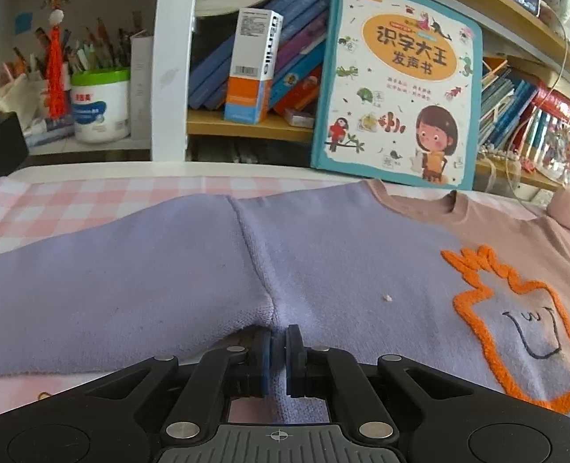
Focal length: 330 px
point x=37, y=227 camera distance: 220 mm
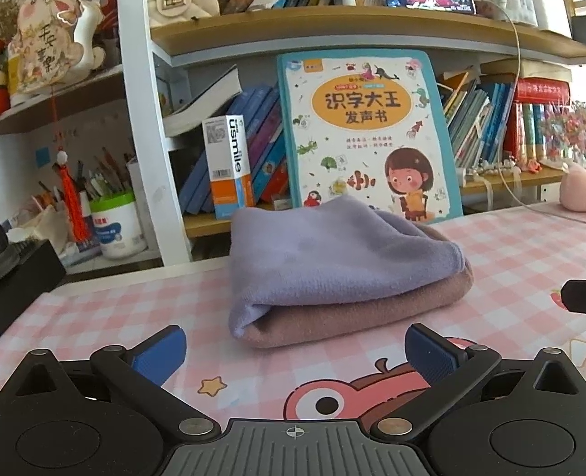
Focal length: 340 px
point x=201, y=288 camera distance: 366 mm
